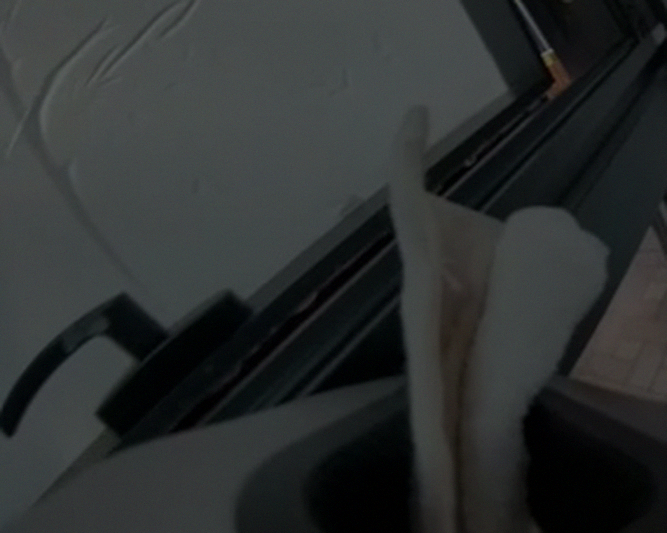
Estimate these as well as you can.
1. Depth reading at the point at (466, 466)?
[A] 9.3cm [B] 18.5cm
A
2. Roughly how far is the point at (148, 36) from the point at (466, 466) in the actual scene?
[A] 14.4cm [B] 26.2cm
B
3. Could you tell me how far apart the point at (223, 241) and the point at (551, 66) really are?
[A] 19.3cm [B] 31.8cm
B
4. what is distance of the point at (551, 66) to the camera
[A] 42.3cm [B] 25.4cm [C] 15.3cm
B
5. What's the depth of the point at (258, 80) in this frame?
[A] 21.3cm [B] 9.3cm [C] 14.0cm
A
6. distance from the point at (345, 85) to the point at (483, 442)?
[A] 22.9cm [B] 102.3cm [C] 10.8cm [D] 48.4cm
A
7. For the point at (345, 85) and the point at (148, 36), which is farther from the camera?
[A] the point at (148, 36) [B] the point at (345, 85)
B
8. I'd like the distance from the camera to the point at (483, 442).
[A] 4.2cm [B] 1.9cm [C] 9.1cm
C
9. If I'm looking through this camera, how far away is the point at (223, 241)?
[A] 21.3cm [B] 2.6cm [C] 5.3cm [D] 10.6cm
A
